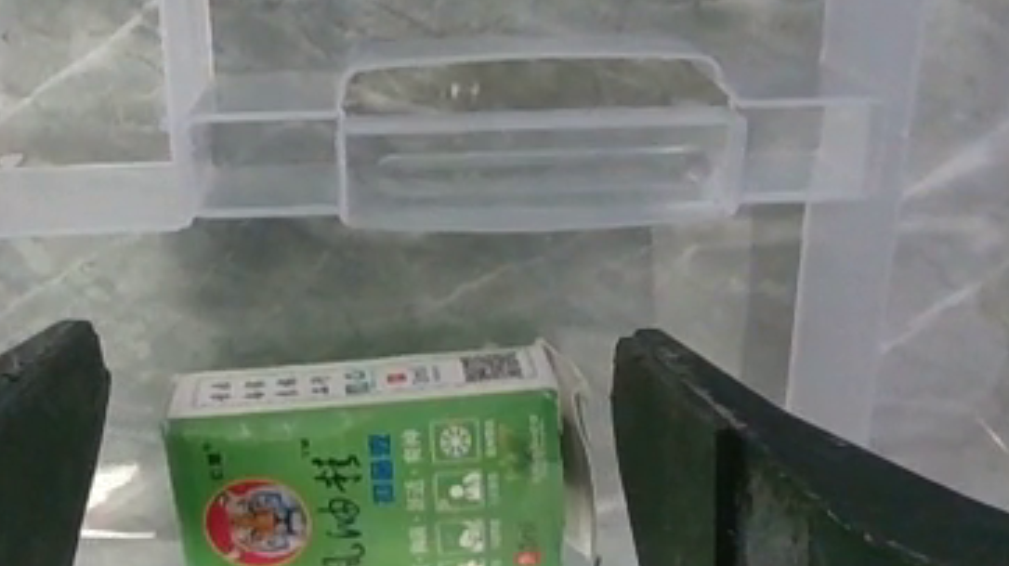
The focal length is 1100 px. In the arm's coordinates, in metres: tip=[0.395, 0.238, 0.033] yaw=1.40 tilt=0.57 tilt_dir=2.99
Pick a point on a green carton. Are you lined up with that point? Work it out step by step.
Green carton: pixel (399, 475)
Going straight down, the gripper lands at: (381, 276)
Gap right in the image: about 0.003 m
Gap up in the image: about -0.021 m
Image right, in the arm's axes = (cos(yaw), sin(yaw)) = (cos(1.40), sin(1.40)) = (0.170, 0.985)
Image up, in the arm's axes = (-sin(yaw), cos(yaw)) = (-0.985, 0.170)
Move = gap right * image right + gap up * image up = 0.003 * (0.170, 0.985) + (-0.021) * (-0.985, 0.170) = (0.021, -0.001) m
Target = tip + move = (0.395, 0.238) + (0.021, -0.001) = (0.416, 0.237) m
Distance to move = sqrt(0.021^2 + (-0.001)^2) = 0.021 m
Lined up (within 0.02 m)? 0.021 >= 0.02, so no
